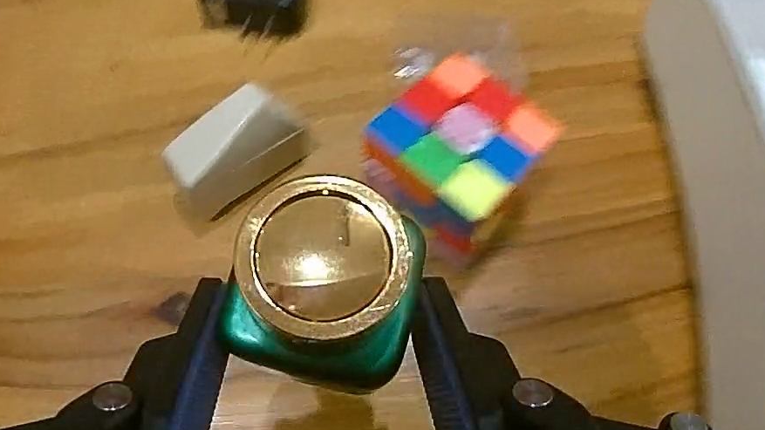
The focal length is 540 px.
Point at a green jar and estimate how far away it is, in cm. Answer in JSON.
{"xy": [321, 341], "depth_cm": 9.2}
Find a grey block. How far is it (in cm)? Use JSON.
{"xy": [235, 160], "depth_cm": 22.2}
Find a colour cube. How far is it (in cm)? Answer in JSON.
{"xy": [458, 147], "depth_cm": 19.0}
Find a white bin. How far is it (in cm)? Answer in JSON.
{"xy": [744, 131], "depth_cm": 16.8}
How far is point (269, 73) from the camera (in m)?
0.29
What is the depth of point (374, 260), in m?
0.10
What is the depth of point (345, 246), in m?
0.10
